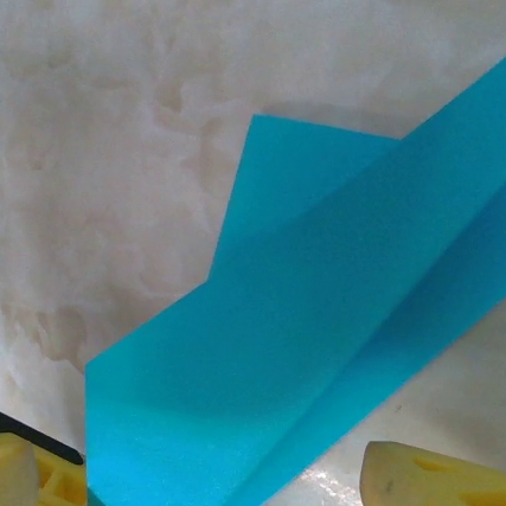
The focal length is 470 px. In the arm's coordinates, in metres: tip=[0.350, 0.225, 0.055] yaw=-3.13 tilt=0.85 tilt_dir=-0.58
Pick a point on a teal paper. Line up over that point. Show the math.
Teal paper: at (225, 394)
Spot straight below the gripper: (259, 440)
Gap right in the picture ≈ -0.006 m
Gap up in the picture ≈ 0.011 m
Picture right, in the arm's axes = (cos(yaw), sin(yaw)) = (cos(-3.13), sin(-3.13)) = (-1.000, -0.012)
Picture up, in the arm's axes = (-sin(yaw), cos(yaw)) = (0.012, -1.000)
Move = gap right · picture right + gap up · picture up = -0.006 · (-1.000, -0.012) + 0.011 · (0.012, -1.000) = (0.006, -0.011) m
New position = tip + move = (0.350, 0.225) + (0.006, -0.011) = (0.356, 0.214) m
Length of the move = √(0.006² + (-0.011)²) = 0.013 m
Lined up already (within 0.02 m)? 0.013 < 0.02, so yes
